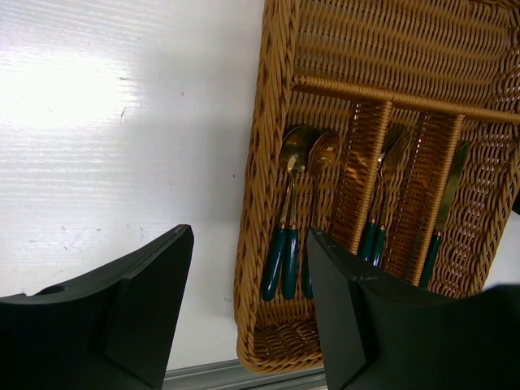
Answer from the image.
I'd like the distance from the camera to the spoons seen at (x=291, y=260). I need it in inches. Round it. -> 13 inches
